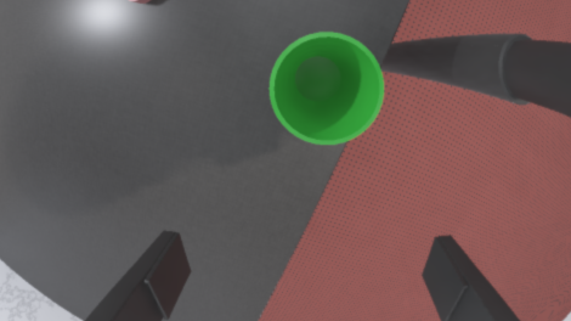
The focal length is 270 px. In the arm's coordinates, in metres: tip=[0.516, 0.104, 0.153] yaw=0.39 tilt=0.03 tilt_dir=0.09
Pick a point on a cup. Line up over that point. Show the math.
Cup: at (326, 88)
Where the gripper would land: (302, 125)
Offset right in the picture ≈ 0.023 m
Offset up in the picture ≈ 0.040 m
Picture right, in the arm's axes = (cos(yaw), sin(yaw)) = (cos(0.39), sin(0.39)) = (0.925, 0.380)
Picture up, in the arm's axes = (-sin(yaw), cos(yaw)) = (-0.380, 0.925)
Move = offset right · picture right + offset up · picture up = 0.023 · (0.925, 0.380) + 0.040 · (-0.380, 0.925) = (0.006, 0.046) m
Goal = tip + move = (0.516, 0.104) + (0.006, 0.046) = (0.522, 0.150) m
Length of the move = √(0.006² + 0.046²) = 0.046 m
Lined up already (within 0.02 m)? 0.046 ≥ 0.02, so no
